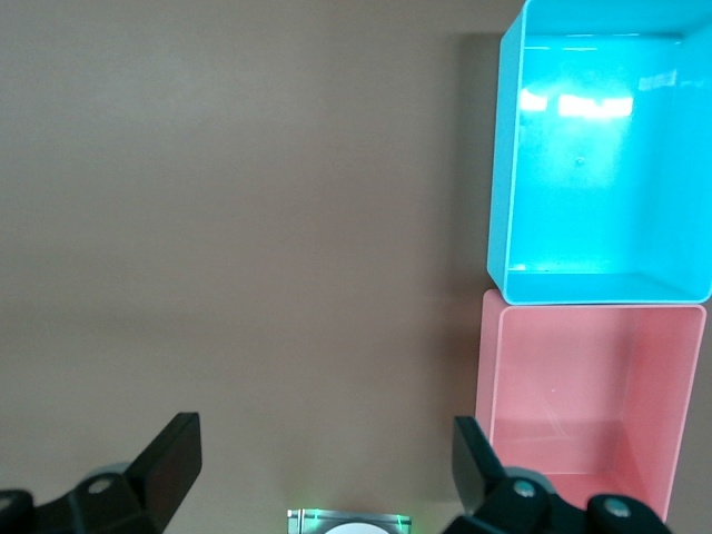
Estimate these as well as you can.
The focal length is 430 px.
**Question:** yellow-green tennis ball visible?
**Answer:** no

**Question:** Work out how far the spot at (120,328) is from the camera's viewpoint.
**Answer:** approximately 606 millimeters

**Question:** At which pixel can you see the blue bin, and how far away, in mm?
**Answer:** (579,167), 556 millimeters

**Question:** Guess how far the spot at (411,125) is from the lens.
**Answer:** approximately 542 millimeters

